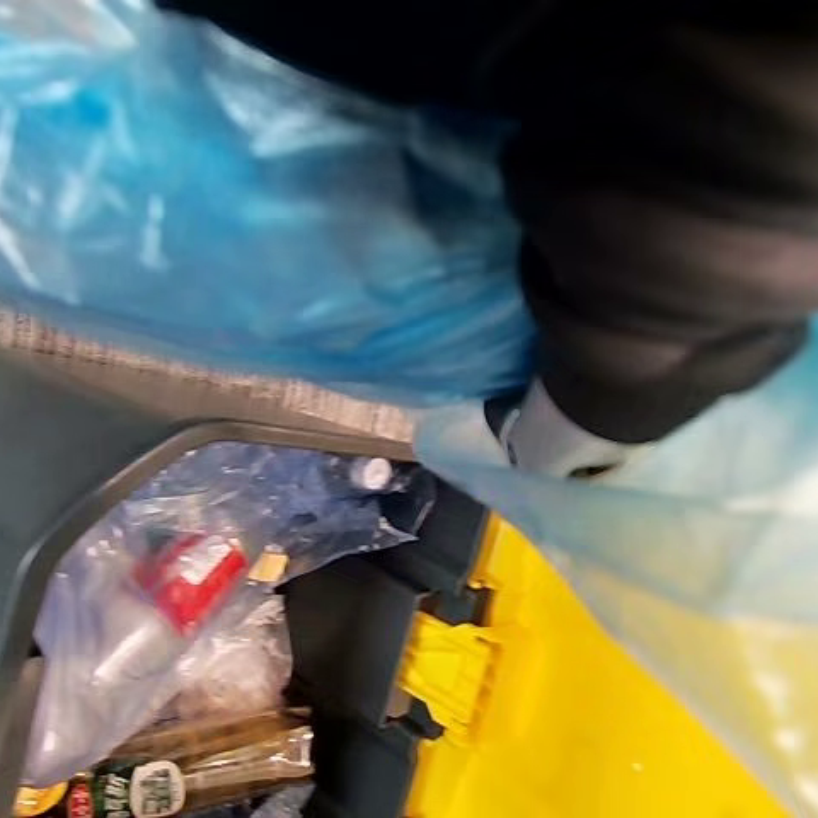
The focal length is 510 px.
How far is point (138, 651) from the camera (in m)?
0.311
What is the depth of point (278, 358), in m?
0.093
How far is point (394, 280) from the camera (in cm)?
8.3
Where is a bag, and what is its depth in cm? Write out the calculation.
Location: (138, 179)
Edge pixels: (192, 362), (251, 50)
Apparent span = √((251 - 192)² + (362 - 50)²) = 318 px
True span ≈ 5.3 cm
Depth = focal length · true span / apparent span = 510 · 5.3 / 318 = 8.5 cm
